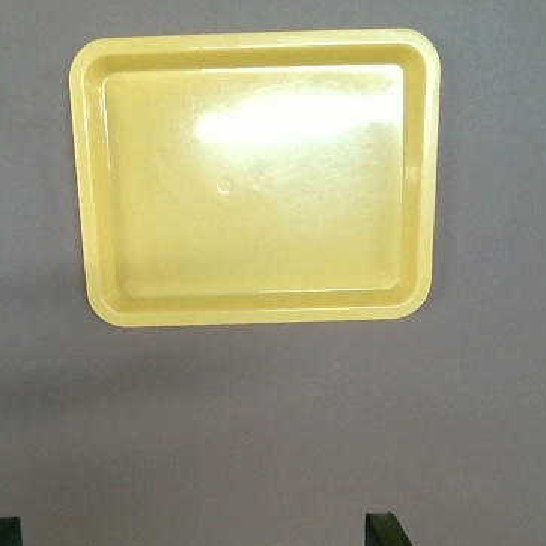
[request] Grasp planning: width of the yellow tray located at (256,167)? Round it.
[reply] 33 cm
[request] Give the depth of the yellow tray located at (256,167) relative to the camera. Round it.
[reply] 56 cm
